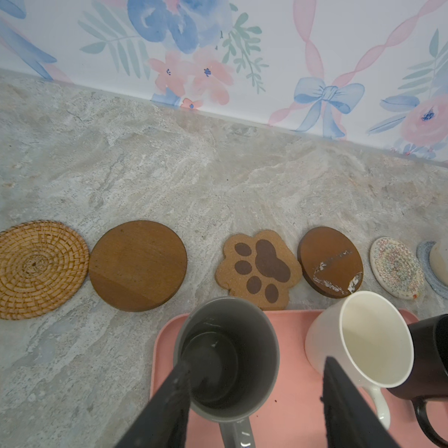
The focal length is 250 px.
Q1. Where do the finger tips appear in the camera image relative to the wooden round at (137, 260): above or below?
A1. Below.

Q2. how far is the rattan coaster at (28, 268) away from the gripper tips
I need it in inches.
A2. 11.7 in.

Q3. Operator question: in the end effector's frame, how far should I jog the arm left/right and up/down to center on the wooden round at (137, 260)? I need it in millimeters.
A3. 138 mm left / 80 mm down.

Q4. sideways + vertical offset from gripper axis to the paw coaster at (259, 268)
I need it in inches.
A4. 0.3 in right / 4.5 in down.

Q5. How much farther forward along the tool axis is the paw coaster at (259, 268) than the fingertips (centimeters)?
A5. 22.2 cm.

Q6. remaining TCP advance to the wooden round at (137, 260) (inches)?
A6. 7.5 in.

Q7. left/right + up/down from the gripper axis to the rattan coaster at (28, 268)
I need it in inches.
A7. 9.5 in left / 2.7 in down.

